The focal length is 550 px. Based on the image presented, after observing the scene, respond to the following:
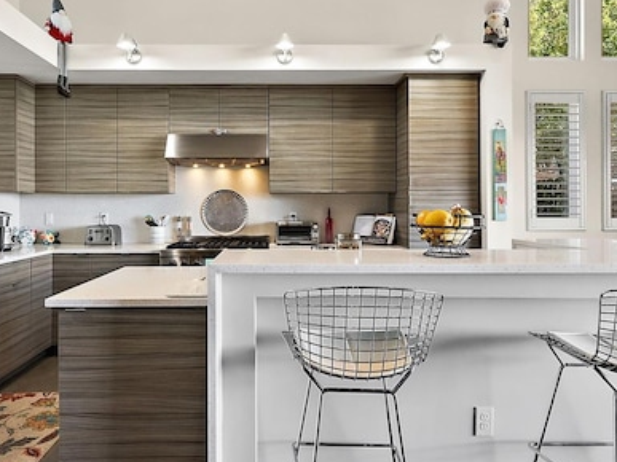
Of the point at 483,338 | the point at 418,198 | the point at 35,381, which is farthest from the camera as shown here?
the point at 418,198

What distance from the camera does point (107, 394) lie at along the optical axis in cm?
212

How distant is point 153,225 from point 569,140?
13.1 feet

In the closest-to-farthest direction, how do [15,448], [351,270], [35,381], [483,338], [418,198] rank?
[351,270] < [483,338] < [15,448] < [35,381] < [418,198]

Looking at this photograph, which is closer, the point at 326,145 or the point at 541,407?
the point at 541,407

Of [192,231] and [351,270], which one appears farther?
[192,231]

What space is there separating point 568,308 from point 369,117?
2.86 m

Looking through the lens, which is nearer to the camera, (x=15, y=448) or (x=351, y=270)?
(x=351, y=270)

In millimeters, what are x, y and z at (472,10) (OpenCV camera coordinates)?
(1521, -2064, 5171)

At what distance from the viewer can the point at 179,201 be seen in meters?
5.17

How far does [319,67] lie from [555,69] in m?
2.46

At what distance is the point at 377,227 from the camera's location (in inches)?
195

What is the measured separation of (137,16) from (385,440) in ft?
14.2

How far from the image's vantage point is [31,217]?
503 centimetres

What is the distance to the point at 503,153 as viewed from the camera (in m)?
4.45

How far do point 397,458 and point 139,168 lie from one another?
3421 millimetres

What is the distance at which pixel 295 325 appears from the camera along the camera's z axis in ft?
6.69

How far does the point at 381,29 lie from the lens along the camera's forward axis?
5128 mm

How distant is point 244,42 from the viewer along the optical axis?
5054 mm

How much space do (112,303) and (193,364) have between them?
0.39 m

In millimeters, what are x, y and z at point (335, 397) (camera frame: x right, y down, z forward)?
(106, 682, 2341)

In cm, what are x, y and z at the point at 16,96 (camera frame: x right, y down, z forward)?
(-241, -111, 435)

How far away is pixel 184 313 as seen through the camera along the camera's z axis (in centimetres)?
214
